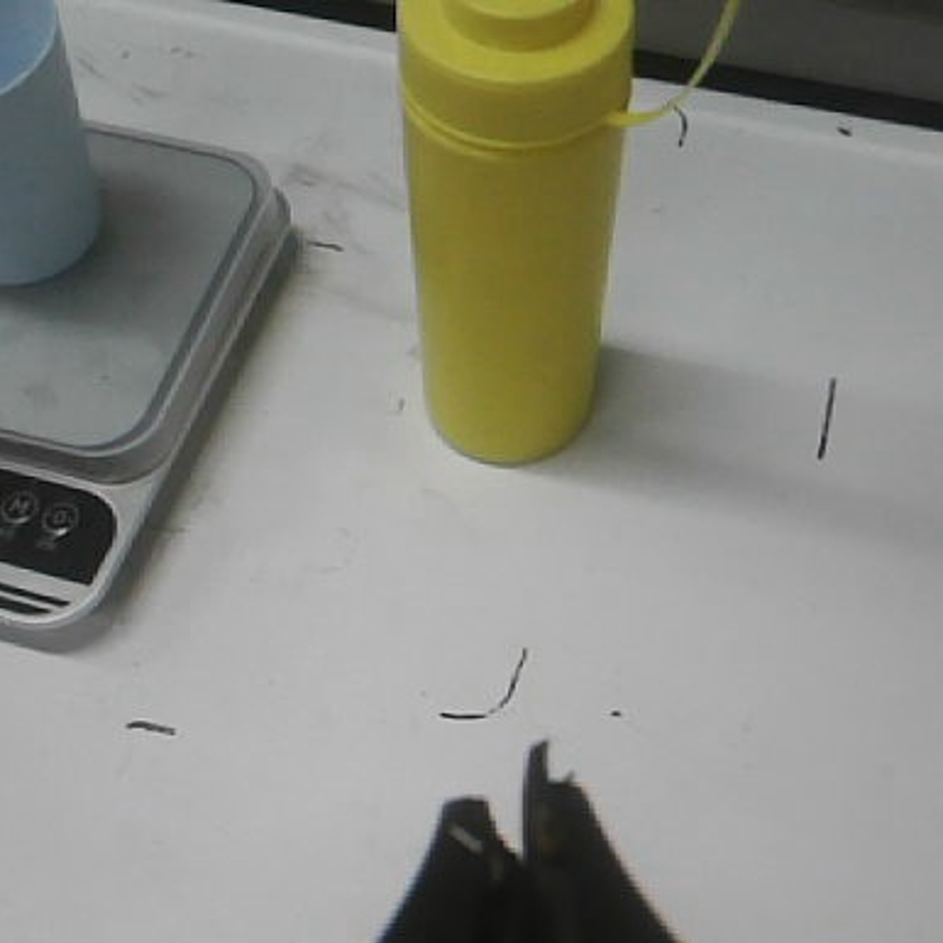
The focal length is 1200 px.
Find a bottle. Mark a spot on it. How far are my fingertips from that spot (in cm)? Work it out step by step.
Where the fingertips would meet: pixel (526, 888), depth ≈ 11.7 cm
Bottle: pixel (511, 84), depth ≈ 29.2 cm
Ahead = object depth - fingertip depth = 29.2 - 11.7 = 17.5 cm
Right of the fingertips ≈ 0.1 cm
Down from the fingertips ≈ -14.6 cm
Straight-line distance = √(ahead² + right² + down²) = √(17.5² + 0.1² + (-14.6)²) = 22.8 cm
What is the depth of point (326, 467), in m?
0.43
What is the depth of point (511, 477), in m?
0.43
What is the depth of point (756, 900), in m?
0.36
